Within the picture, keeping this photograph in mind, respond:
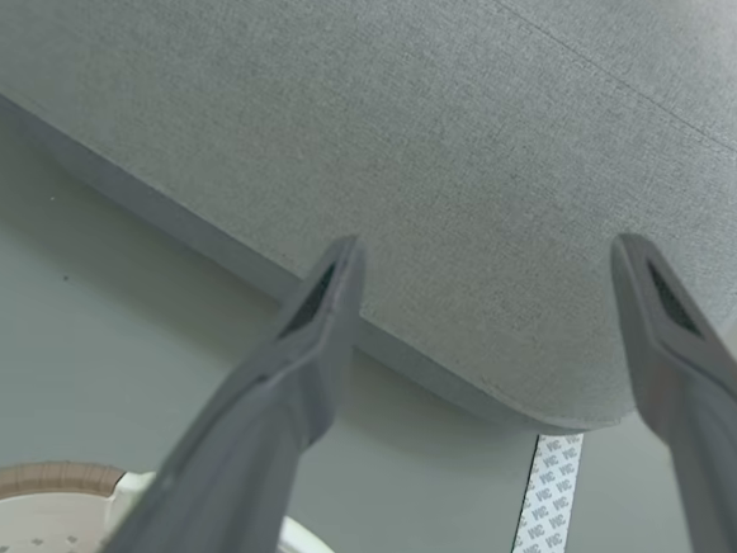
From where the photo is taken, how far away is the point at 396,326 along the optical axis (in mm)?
418

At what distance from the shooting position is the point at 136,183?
45.0 cm

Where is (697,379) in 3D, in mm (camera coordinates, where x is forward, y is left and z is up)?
(81, -46, -15)

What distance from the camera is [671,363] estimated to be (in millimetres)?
84

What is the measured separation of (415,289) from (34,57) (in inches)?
11.05

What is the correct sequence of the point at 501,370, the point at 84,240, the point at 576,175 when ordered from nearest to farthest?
the point at 576,175, the point at 501,370, the point at 84,240

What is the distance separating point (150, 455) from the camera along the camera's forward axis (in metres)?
0.437

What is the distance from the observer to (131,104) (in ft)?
1.322

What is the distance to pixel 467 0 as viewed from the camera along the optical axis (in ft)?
1.022

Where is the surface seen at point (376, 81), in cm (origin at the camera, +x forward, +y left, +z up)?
(33.0, -0.4, 10.5)

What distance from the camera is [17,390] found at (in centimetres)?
44.0

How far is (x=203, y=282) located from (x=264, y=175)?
17.0 centimetres

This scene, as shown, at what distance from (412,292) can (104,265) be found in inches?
10.30

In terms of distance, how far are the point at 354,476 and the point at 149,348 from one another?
0.176 meters

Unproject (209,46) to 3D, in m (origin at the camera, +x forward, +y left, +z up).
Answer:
(0.356, 0.088, 0.129)

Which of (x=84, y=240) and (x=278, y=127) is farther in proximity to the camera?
(x=84, y=240)

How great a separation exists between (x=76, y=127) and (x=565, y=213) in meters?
0.323

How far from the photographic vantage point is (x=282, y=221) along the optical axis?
0.404 m

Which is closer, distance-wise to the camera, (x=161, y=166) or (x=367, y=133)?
(x=367, y=133)

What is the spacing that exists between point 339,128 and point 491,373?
7.34 inches

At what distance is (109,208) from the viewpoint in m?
0.546

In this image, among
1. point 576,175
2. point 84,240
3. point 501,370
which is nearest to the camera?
point 576,175

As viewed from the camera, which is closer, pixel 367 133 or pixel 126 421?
pixel 367 133
